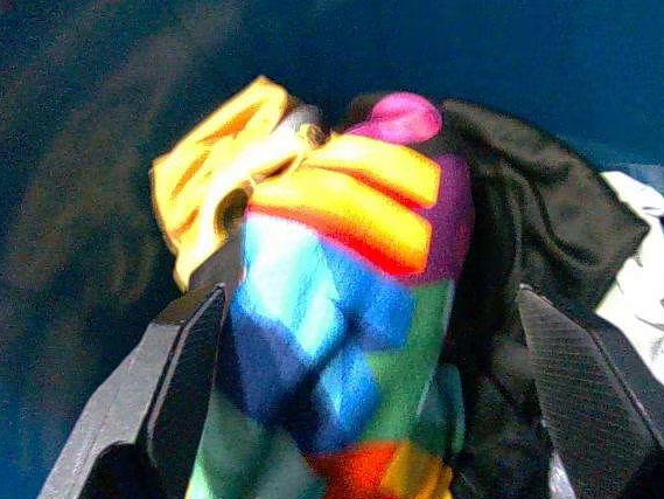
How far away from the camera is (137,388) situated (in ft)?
0.24

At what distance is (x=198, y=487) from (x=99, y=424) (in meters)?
0.04

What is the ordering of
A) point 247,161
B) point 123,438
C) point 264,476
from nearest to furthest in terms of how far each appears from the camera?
point 123,438
point 264,476
point 247,161

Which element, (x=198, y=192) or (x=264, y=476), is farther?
(x=198, y=192)

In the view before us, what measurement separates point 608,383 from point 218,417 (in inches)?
2.94

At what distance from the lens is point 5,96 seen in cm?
16.1

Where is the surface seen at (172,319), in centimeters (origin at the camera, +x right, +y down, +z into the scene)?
(-3.0, 1.3, 8.9)

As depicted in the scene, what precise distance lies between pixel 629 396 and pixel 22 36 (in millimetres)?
196

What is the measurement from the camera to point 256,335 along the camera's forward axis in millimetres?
103

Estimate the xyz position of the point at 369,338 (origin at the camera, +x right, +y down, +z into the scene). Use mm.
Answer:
(8, 20, 105)

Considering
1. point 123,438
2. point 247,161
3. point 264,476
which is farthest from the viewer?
point 247,161

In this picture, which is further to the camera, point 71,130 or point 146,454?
point 71,130

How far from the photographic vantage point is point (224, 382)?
3.95 inches

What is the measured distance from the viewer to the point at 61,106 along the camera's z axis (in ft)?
0.58

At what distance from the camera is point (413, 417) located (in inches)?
4.46

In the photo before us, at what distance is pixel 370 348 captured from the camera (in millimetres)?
105

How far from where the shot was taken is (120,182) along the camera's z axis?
20.7 cm

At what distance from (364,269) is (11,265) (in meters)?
0.15

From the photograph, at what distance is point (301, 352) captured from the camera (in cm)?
10.1

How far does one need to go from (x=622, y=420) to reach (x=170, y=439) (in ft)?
0.23

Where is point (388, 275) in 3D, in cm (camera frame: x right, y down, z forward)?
(1.3, 0.6, 11.0)

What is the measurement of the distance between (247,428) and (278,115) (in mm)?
120

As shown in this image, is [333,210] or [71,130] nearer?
[333,210]
